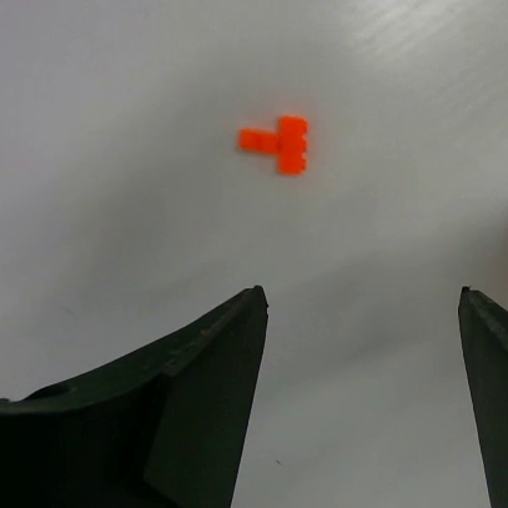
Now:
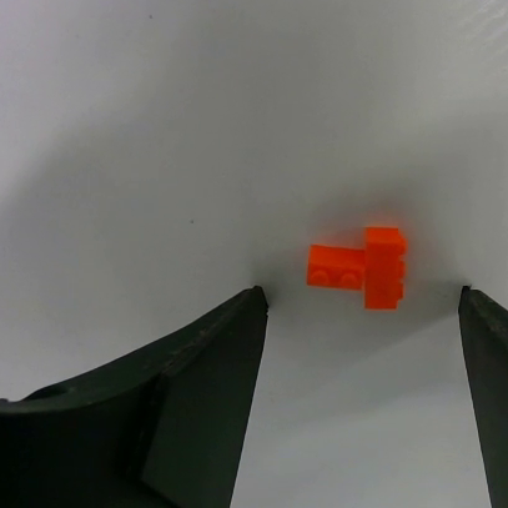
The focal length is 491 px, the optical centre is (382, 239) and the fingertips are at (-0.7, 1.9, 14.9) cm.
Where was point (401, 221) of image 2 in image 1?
[304, 113]
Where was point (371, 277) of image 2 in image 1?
[282, 149]
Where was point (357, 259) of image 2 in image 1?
[273, 138]
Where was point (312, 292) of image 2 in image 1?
[241, 158]
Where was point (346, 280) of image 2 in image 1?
[265, 151]
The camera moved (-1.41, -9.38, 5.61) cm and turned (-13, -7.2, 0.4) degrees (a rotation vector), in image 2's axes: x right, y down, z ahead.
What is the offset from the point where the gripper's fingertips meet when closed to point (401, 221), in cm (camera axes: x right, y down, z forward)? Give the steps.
In image 1: (304, 113)
Lens distortion: small
Without the rotation = (304, 113) rotated by (13, 7.2, -0.4) degrees = (361, -13)
Shift in y = -13 − 221 = -234 px
Pixels from centre = -13 − 239 = -252 px
Depth = (focal length × move down − pixels from centre × move ahead) ÷ shift = (491 × (-9.38) − (-252) × 5.61) ÷ (-234) = (-4605.58 − (-1413.72)) ÷ (-234) = -3191.86 ÷ (-234) = 13.6 cm
Right of the camera = (x − centre x) × depth ÷ focal length = (401 − 382) × 13.6 ÷ 491 = 0.5 cm
Down from the camera = (y − centre y) × depth ÷ focal length = (221 − 239) × 13.6 ÷ 491 = -0.5 cm
Offset = (right, down, depth) − fingertips = (0.5, -0.5, 13.6) − (-0.7, 1.9, 14.9) = (1.2, -2.4, -1.3) cm
Between the fingers? no
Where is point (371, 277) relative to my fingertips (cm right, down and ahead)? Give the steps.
In image 1: (282, 149)
Lens distortion: small
Without the rotation = (282, 149) rotated by (13, 7.2, -0.4) degrees = (339, 30)
Shift in y = 30 − 277 = -247 px
Pixels from centre = 30 − 239 = -209 px
Depth = (focal length × move down − pixels from centre × move ahead) ÷ shift = (491 × (-9.38) − (-209) × 5.61) ÷ (-247) = (-4605.58 − (-1172.49)) ÷ (-247) = -3433.09 ÷ (-247) = 13.9 cm
Right of the camera = (x − centre x) × depth ÷ focal length = (371 − 382) × 13.9 ÷ 491 = -0.3 cm
Down from the camera = (y − centre y) × depth ÷ focal length = (277 − 239) × 13.9 ÷ 491 = 1.1 cm
Offset = (right, down, depth) − fingertips = (-0.3, 1.1, 13.9) − (-0.7, 1.9, 14.9) = (0.4, -0.8, -1.0) cm
Between the fingers? maybe
